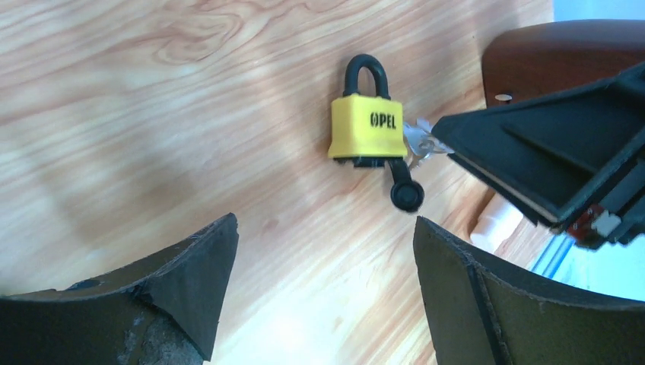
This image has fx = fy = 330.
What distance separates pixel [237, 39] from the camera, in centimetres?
16.2

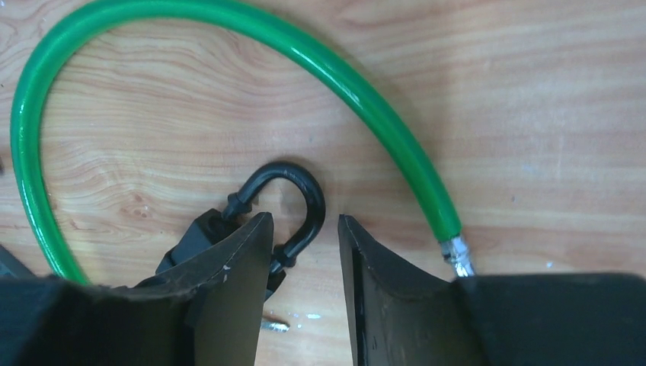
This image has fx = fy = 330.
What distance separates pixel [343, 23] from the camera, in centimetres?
12.1

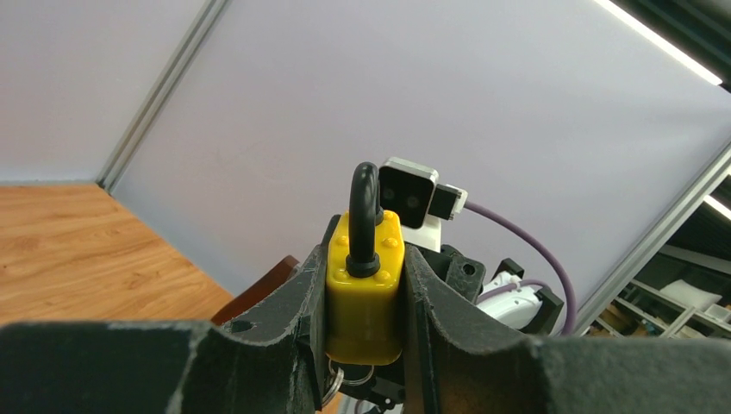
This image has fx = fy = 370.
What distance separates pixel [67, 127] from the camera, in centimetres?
70.7

